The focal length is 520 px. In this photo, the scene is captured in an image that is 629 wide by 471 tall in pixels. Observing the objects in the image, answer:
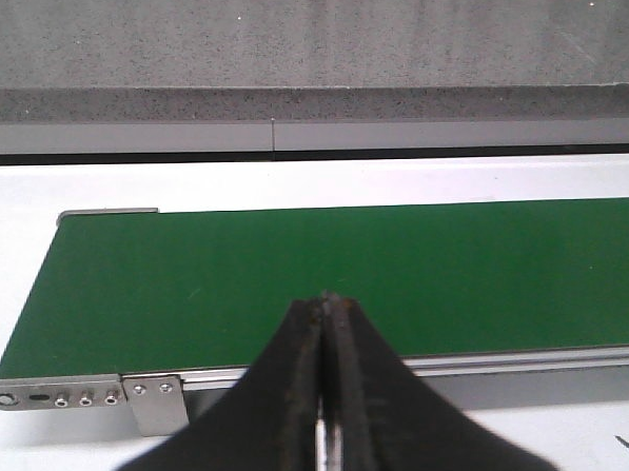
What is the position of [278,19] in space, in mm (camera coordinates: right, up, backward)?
(-47, 283, -669)

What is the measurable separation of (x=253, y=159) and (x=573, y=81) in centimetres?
36.8

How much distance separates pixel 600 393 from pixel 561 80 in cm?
33.9

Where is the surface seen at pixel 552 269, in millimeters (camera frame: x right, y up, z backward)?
(180, -25, -392)

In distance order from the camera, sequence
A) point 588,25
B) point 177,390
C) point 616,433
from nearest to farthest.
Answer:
1. point 177,390
2. point 616,433
3. point 588,25

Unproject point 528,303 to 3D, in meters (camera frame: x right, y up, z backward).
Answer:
(0.151, -0.048, -0.367)

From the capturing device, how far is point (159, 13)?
670mm

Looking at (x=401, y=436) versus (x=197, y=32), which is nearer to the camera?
(x=401, y=436)

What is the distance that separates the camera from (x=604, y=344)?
13.55 inches

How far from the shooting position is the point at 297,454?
66mm

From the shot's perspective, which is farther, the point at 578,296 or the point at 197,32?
the point at 197,32

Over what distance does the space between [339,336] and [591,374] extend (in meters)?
0.383

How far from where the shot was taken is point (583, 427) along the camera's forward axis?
374 mm

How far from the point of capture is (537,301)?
369mm

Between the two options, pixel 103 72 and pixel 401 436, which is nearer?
pixel 401 436

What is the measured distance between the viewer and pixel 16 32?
2.003ft

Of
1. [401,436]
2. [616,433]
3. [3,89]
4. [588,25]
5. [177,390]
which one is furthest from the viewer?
[588,25]

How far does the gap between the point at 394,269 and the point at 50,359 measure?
9.33 inches

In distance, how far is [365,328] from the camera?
0.332ft

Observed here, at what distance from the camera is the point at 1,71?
539mm

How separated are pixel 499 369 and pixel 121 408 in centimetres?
26.4

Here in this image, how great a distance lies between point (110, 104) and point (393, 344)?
15.27 inches

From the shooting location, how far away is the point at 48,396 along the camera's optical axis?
1.042 feet
